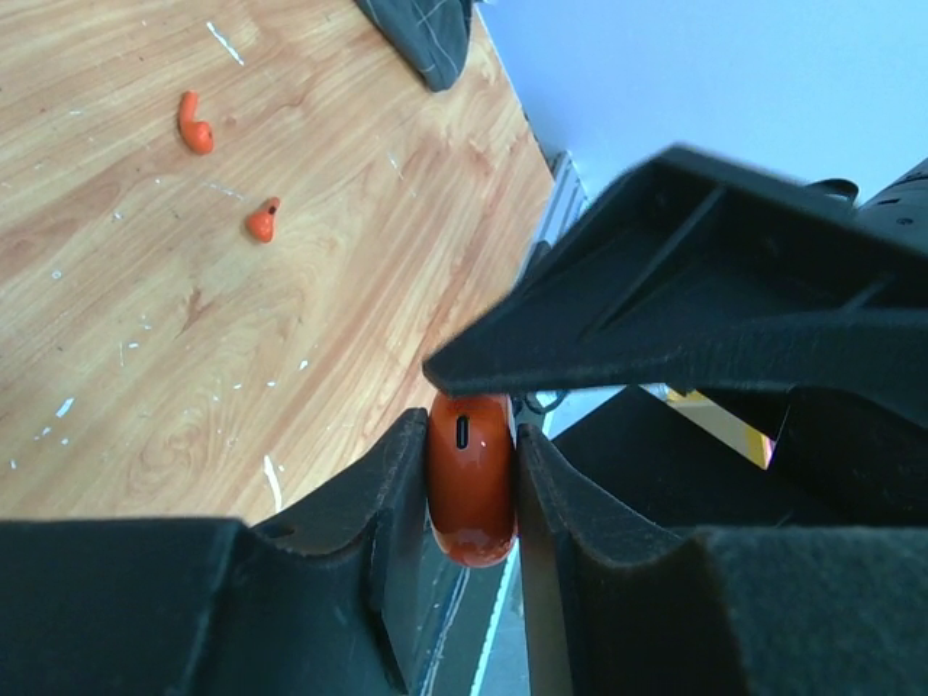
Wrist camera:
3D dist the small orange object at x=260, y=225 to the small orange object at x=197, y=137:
0.052 metres
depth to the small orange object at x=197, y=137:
0.283 metres
